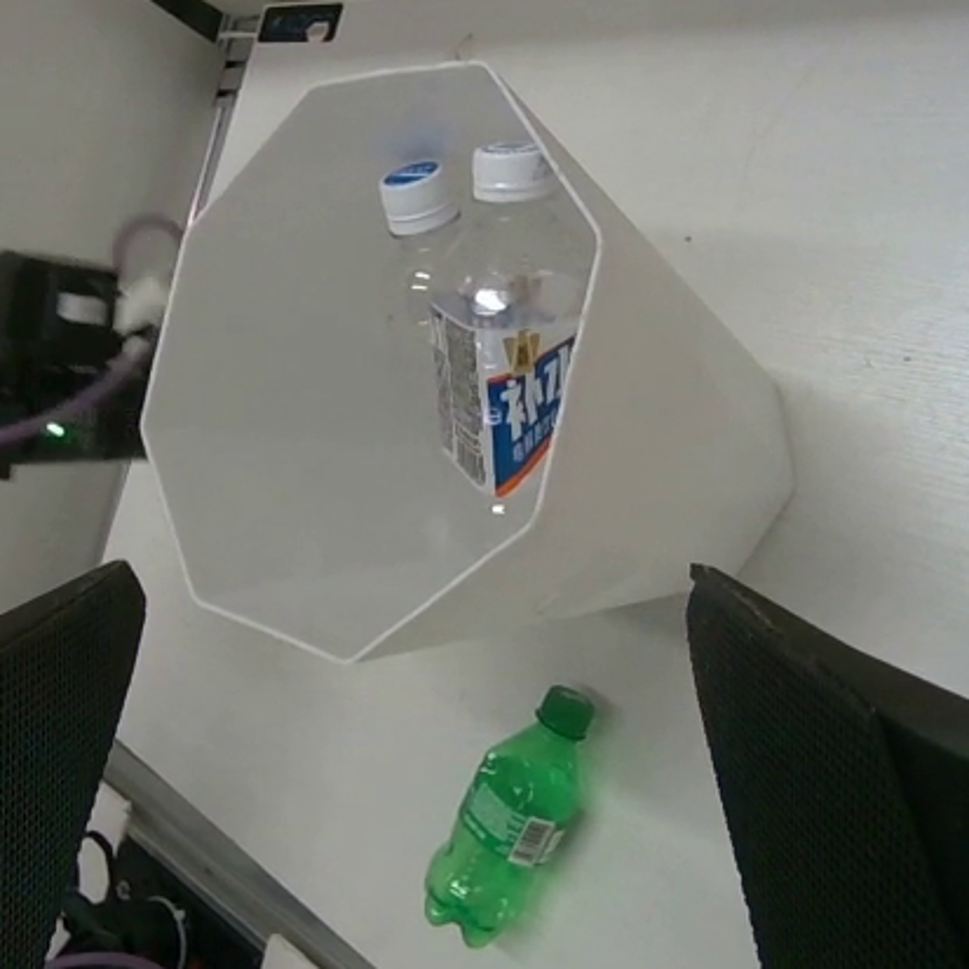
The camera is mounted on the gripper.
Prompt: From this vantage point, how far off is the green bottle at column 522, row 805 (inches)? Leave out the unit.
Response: 20.6

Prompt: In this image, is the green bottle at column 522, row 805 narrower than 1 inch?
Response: No

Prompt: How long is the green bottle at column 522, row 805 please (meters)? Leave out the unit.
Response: 0.158

